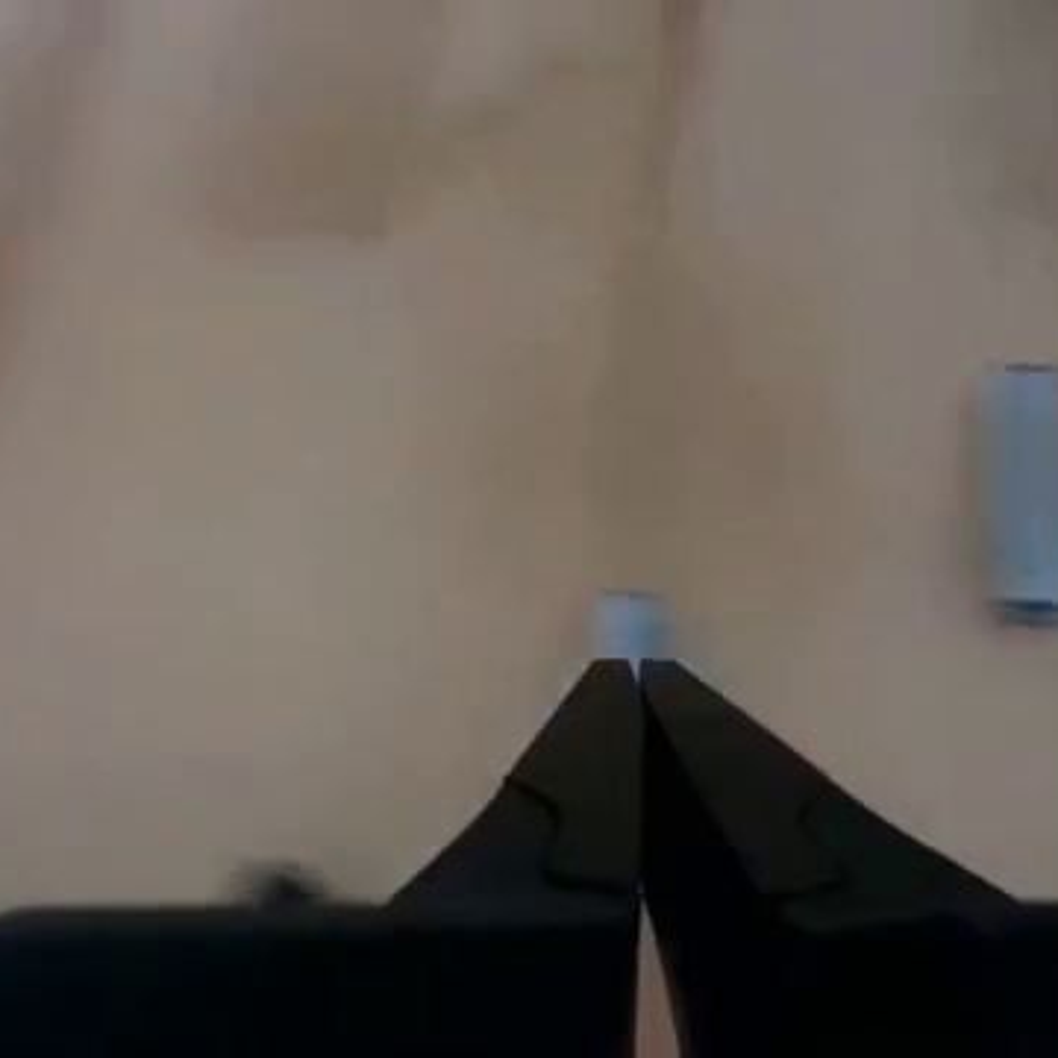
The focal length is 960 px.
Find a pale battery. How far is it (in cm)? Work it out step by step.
Position in the image: (627, 621)
Edges: (592, 628), (671, 628)
Size in the image = 671 - 592 = 79 px
Actual size ~ 1.3 cm
Depth = focal length * actual size / size in the image = 960 * 1.3 / 79 = 15.8 cm
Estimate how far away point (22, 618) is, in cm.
15.7
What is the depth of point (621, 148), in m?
0.19
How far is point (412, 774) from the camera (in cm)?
14.3
